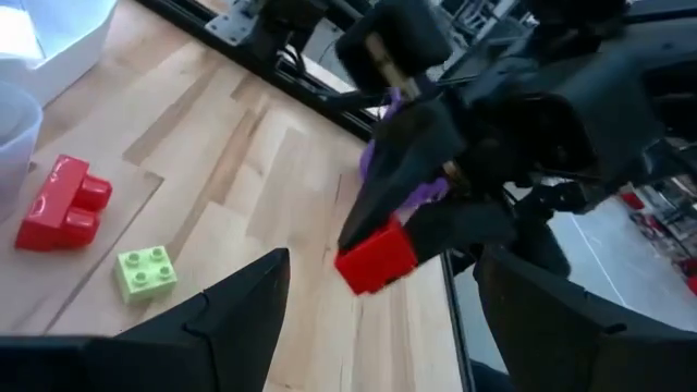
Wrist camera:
In a photo editor, should I drag the small red block at (378, 261) left or right to bring it horizontally closer to the green block at (144, 270)?
a. right
b. left
b. left
By the rule that equal-sized things look smaller with distance, which of two equal-sized objects at these positions would seem smallest, the small red block at (378, 261) or the larger red block at (61, 219)?
a. the larger red block
b. the small red block
a. the larger red block
Which would use up less space in a suitcase: the larger red block at (61, 219) or the small red block at (378, 261)?
a. the small red block
b. the larger red block
a. the small red block
When resizing the outline of the larger red block at (61, 219) to match the small red block at (378, 261), would a scale factor above 1 be an error?
a. no
b. yes
b. yes
Which sits closer to the frame's left border: the small red block at (378, 261) or the larger red block at (61, 219)?
a. the larger red block
b. the small red block
a. the larger red block
